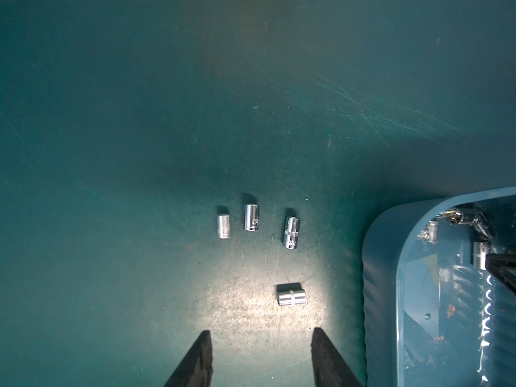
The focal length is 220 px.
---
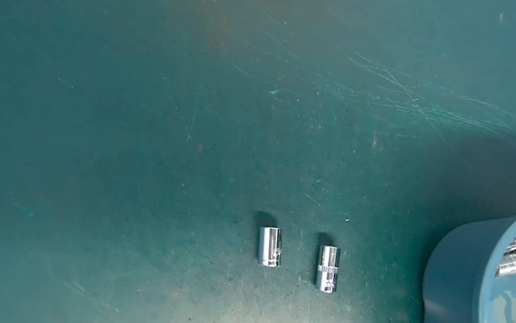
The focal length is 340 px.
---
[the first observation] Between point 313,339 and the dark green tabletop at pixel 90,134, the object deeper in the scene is the dark green tabletop at pixel 90,134.
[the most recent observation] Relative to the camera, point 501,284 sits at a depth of 216 mm.
